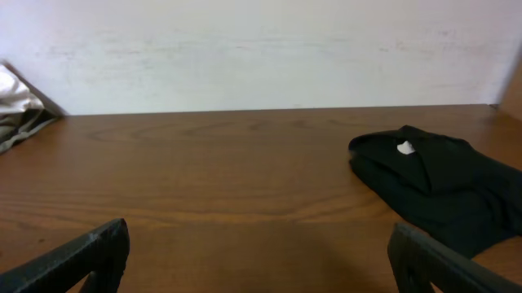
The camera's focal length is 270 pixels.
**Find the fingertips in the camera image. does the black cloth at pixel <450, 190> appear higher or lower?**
In the camera image, the black cloth at pixel <450, 190> appears higher than the fingertips.

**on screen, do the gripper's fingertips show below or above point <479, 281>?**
In the image, the gripper's fingertips are above point <479, 281>.

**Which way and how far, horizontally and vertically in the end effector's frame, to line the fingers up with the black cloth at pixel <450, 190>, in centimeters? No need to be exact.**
Go 21cm to the right and 9cm down.

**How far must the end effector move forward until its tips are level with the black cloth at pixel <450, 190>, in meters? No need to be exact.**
Approx. 0.17m.

